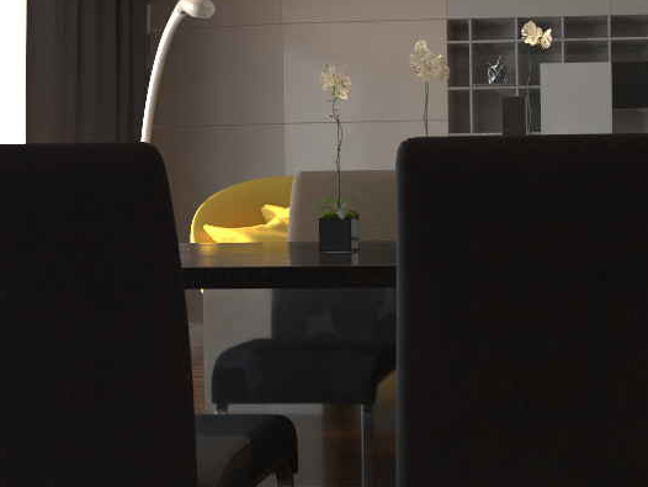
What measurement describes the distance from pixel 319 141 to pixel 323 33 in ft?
2.45

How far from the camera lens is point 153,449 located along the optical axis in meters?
1.65

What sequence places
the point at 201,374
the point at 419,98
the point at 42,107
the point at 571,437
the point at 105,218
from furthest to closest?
the point at 419,98 → the point at 42,107 → the point at 201,374 → the point at 105,218 → the point at 571,437

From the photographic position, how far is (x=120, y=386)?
1654mm

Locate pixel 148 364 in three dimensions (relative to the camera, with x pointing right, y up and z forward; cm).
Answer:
(-24, -17, 164)

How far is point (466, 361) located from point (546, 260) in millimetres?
184

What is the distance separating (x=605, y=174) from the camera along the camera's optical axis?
1.42 meters

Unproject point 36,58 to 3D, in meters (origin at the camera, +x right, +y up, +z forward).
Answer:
(-1.55, 1.03, 6.39)

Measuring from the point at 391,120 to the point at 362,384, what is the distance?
17.2ft

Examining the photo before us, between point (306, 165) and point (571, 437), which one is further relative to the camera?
point (306, 165)

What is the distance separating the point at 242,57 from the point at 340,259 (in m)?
5.87

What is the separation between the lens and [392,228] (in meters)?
3.37

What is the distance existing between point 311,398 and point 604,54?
5.66m

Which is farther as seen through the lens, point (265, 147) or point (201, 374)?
point (265, 147)

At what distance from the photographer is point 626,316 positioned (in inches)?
57.4

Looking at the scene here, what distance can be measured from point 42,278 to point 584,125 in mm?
6009

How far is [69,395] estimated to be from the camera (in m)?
1.67

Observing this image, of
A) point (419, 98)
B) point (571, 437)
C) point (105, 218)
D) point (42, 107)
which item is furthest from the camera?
point (419, 98)

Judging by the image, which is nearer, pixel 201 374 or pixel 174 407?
pixel 174 407

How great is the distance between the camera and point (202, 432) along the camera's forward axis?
1927mm

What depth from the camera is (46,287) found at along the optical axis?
65.2 inches

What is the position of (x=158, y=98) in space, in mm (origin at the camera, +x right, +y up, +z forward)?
(-1159, 1048, 8140)

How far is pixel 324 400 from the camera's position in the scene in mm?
2474
